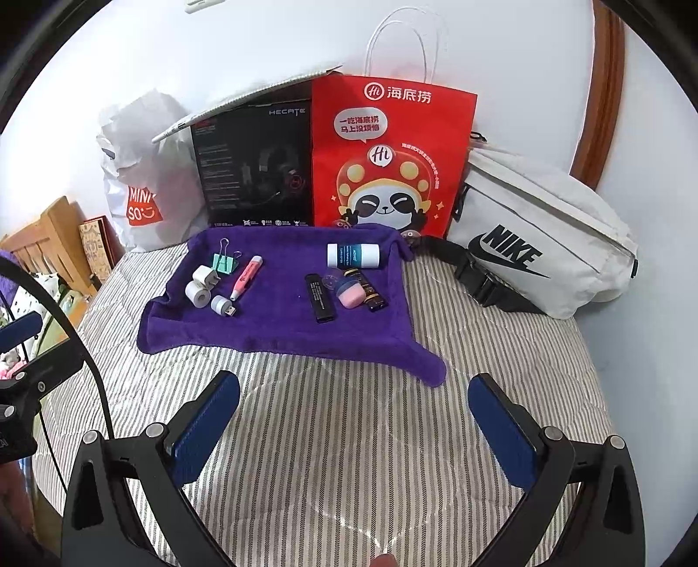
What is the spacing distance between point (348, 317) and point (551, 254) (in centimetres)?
30.6

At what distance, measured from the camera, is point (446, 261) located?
16.93 inches

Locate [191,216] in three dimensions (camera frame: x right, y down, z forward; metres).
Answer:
(-0.311, -0.153, 0.428)

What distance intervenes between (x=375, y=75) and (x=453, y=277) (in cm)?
35.9

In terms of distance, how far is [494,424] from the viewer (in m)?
0.08

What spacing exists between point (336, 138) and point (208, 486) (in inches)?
17.99

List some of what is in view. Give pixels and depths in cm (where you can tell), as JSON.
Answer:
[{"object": "striped bedcover", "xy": [349, 436], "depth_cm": 24.1}, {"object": "purple towel", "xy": [279, 323]}, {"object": "pink pen", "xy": [247, 277], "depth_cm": 36.5}, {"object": "green binder clip", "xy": [225, 263], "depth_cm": 37.9}, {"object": "black bar", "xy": [319, 298], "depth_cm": 34.5}, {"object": "white bottle", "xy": [352, 255], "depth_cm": 37.8}]

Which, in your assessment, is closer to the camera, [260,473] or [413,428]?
[260,473]

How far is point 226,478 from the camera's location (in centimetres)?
19.8

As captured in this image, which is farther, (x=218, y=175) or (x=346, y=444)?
(x=218, y=175)

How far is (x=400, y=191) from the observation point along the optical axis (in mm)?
384

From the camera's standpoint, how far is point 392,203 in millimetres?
400

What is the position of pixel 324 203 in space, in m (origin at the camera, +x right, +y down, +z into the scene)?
(-0.048, -0.149, 0.411)

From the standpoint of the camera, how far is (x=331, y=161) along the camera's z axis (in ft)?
1.18

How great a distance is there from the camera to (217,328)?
0.916ft

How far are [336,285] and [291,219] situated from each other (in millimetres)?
174

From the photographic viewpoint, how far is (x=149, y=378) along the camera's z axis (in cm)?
26.1

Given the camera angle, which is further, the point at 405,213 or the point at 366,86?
the point at 405,213
